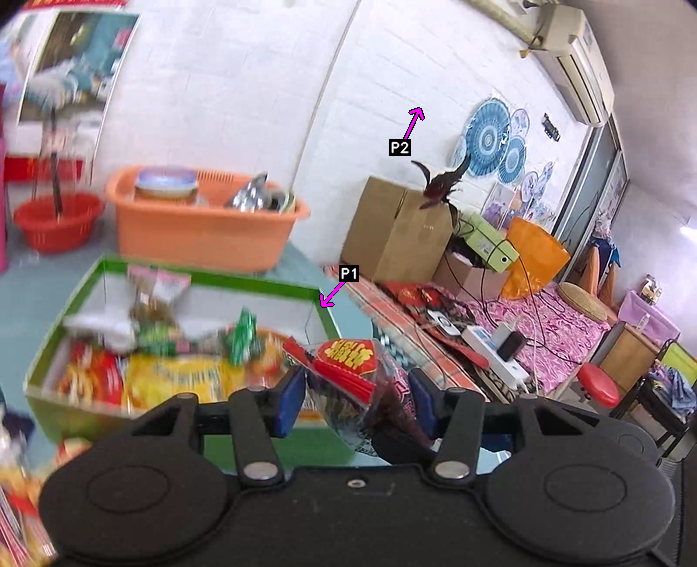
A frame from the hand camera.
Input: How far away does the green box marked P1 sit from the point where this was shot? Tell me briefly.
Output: About 0.377 metres.
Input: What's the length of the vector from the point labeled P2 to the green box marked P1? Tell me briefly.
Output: Best guess: 0.693 metres.
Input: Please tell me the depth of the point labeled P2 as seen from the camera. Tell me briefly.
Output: About 0.772 metres from the camera.
